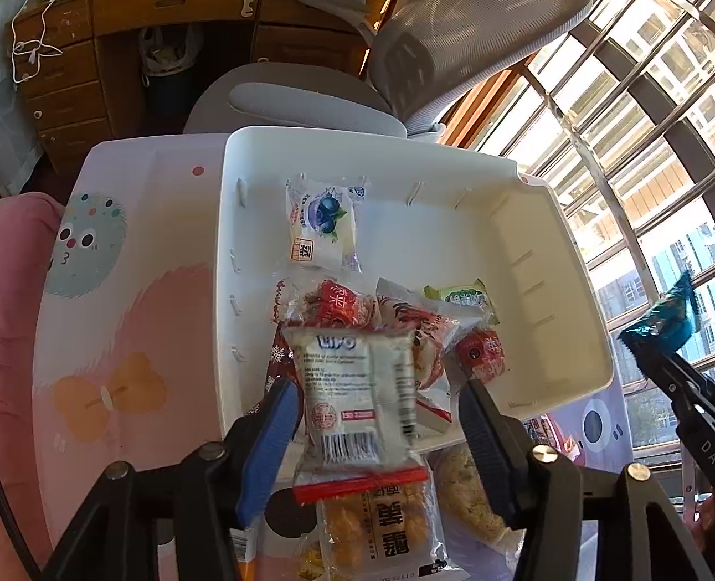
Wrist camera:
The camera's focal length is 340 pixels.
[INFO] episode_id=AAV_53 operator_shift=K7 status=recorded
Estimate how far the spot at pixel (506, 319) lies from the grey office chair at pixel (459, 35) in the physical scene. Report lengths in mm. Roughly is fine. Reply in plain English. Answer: My estimate is 490 mm.
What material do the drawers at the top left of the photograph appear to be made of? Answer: Wood
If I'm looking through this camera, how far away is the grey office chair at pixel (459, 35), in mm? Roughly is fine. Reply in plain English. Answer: Looks like 452 mm.
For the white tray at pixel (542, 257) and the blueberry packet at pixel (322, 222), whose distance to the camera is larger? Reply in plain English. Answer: Farther: the white tray
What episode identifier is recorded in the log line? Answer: AAV_53
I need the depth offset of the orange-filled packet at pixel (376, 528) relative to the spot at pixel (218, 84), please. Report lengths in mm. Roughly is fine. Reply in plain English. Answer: Looks like -470 mm.
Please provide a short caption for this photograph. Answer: A robotic gripper is positioned around a packaged snack above a white bin containing other wrapped foods.
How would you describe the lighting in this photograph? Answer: Bright daylight enters through the barred window on the right, while the area beneath the desk remains dark.
